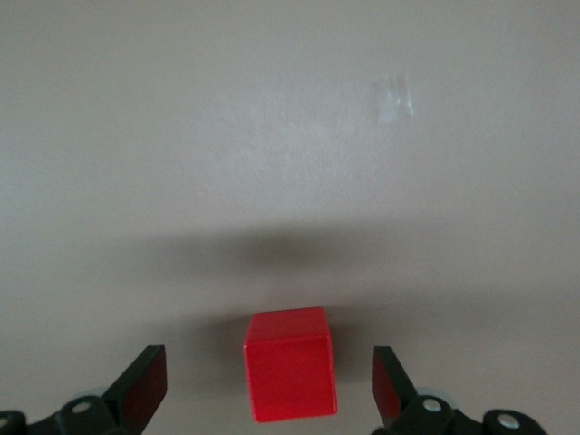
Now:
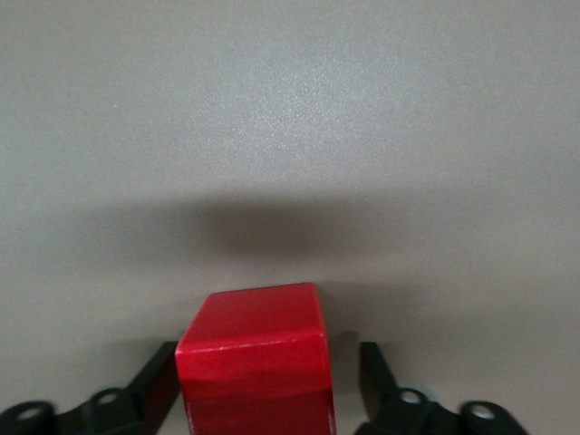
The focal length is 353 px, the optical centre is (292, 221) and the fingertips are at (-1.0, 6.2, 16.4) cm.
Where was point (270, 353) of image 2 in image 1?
[296, 347]
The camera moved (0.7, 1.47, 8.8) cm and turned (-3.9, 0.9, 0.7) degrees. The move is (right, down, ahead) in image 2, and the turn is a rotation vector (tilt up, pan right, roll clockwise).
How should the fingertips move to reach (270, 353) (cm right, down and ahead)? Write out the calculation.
Match in image 1: (296, 347)
Lens distortion: small
With the camera's turn undone = (296, 347) rotated by (3.9, -0.9, -0.7) degrees = (292, 320)
Shift in y = 320 - 353 = -33 px
Pixels from centre = 320 - 221 = 99 px
Depth = (focal length * move down - pixels from centre * move ahead) / shift = (353 * 1.47 - 99 * 8.8) / (-33) = (518.91 - 871.2) / (-33) = -352.29 / (-33) = 10.7 cm
Right of the camera = (x - centre x) * depth / focal length = (270 - 292) * 10.7 / 353 = -0.7 cm
Down from the camera = (y - centre y) * depth / focal length = (353 - 221) * 10.7 / 353 = 4.0 cm
Offset = (right, down, depth) - fingertips = (-0.7, 4.0, 10.7) - (-1.0, 6.2, 16.4) = (0.3, -2.2, -5.7) cm
Is that point where the fingertips would close? no
